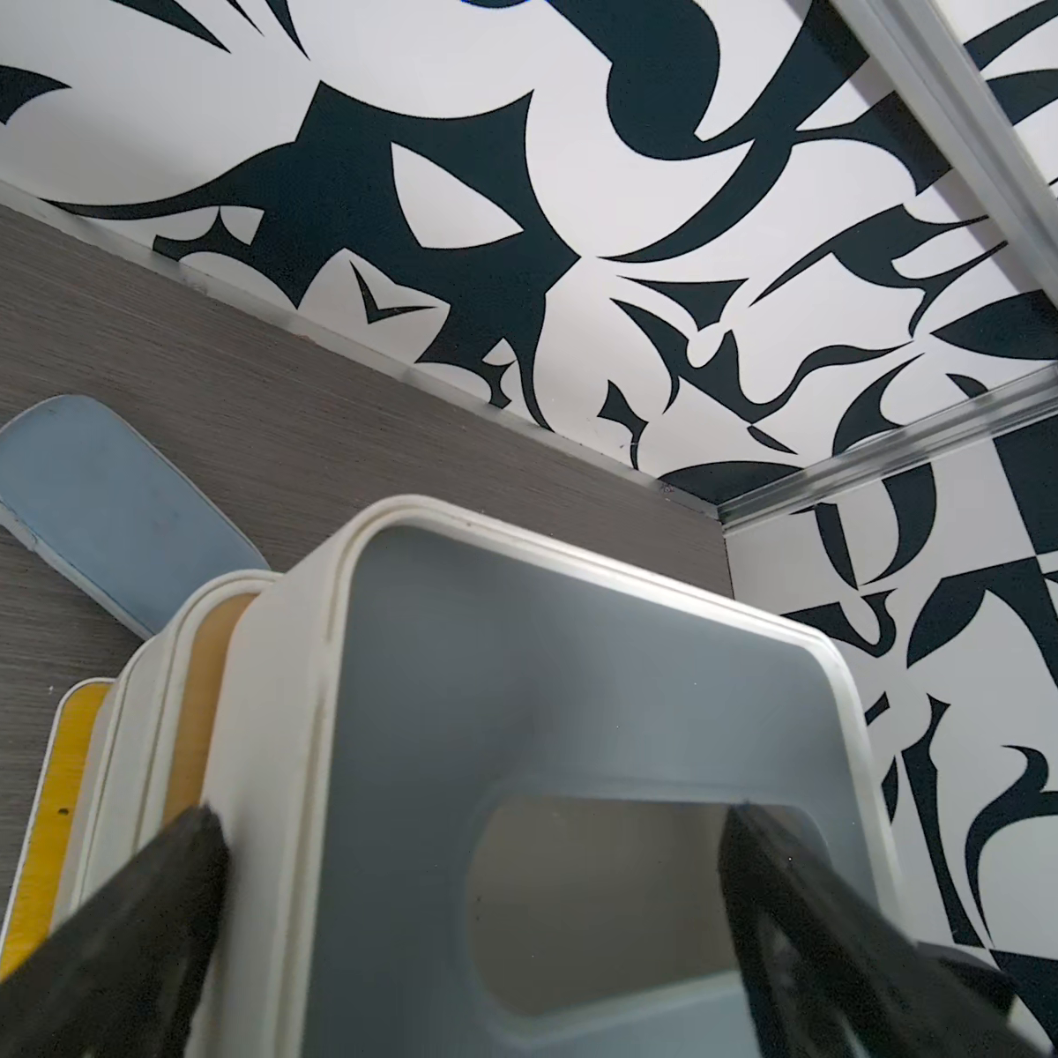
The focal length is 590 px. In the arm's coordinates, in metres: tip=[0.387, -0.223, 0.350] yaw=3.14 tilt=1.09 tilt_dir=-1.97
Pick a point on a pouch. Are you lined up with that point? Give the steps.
Pouch: pixel (114, 513)
Where the gripper would land, going straight down: (116, 844)
Error right in the image ≈ -0.047 m
Error up in the image ≈ 0.161 m
Image right, in the arm's axes = (cos(yaw), sin(yaw)) = (cos(3.14), sin(3.14)) = (-1.000, 0.002)
Image up, in the arm's axes = (-sin(yaw), cos(yaw)) = (-0.002, -1.000)
Move = error right × image right + error up × image up = -0.047 × (-1.000, 0.002) + 0.161 × (-0.002, -1.000) = (0.047, -0.161) m
New position = tip + move = (0.387, -0.223) + (0.047, -0.161) = (0.434, -0.384) m
Distance to move = √(0.047² + (-0.161)²) = 0.168 m
Lined up (within 0.02 m)? 0.168 ≥ 0.02, so no
